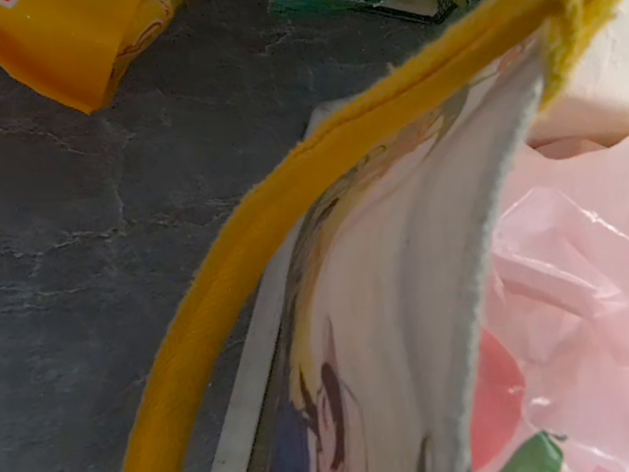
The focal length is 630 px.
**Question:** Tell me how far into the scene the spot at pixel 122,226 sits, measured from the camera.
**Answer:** It's 11.6 inches away.

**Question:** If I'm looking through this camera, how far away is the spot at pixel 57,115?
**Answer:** The depth is 11.6 inches.

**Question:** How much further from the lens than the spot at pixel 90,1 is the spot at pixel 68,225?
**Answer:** 2.0 inches more distance.

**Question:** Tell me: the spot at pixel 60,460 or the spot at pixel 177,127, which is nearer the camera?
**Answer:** The spot at pixel 60,460, by the look of it.

